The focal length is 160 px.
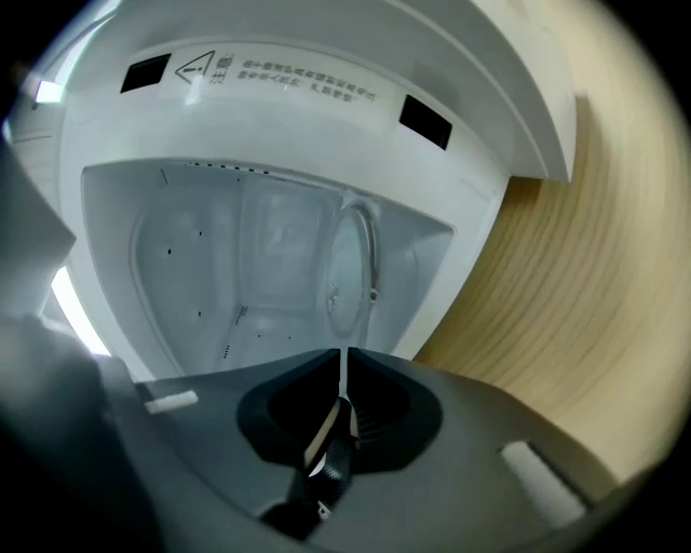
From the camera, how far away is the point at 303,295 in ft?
1.155

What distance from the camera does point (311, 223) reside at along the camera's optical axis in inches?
11.07

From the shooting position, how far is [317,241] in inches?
11.86

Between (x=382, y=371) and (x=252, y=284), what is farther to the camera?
(x=252, y=284)

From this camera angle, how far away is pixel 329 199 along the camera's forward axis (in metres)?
0.261

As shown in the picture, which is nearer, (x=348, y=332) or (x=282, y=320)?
(x=348, y=332)

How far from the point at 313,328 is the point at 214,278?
0.727 ft

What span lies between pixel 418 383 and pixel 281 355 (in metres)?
0.303

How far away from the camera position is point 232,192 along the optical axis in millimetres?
194

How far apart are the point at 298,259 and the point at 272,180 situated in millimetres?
149

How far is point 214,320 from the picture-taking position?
22.2 cm

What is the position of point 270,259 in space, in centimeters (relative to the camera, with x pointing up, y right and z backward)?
(2.6, -14.4, -29.4)

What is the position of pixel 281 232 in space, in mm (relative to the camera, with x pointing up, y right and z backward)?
(72, -116, -275)

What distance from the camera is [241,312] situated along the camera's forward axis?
0.311 m

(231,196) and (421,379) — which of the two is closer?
(421,379)

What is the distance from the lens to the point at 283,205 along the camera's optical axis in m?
0.252

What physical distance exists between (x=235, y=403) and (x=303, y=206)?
27.4 cm
